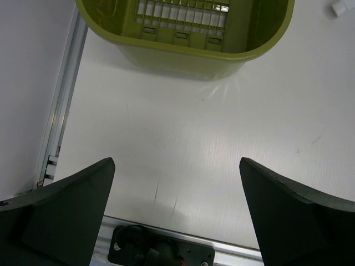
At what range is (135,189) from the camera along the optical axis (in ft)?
1.41

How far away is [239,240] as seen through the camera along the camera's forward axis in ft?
1.38

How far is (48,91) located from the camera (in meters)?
0.44

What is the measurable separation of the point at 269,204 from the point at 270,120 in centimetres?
35.8

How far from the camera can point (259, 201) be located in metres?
0.12

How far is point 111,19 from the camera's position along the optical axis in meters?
0.36

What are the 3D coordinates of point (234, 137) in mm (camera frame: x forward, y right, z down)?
(427, 110, 3)

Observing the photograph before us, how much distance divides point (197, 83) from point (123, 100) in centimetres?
15.0

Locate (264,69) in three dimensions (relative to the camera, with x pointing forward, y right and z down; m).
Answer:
(0.430, 0.170, -0.134)

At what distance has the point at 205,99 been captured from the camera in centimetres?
43.1

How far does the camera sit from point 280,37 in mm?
262

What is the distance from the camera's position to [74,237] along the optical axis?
0.10m

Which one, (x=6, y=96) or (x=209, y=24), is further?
(x=209, y=24)

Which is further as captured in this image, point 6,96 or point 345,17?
point 345,17

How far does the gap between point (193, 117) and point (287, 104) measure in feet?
0.61

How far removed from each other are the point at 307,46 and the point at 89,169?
0.48 m

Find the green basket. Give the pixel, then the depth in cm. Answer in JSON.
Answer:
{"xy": [183, 52], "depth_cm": 26.3}
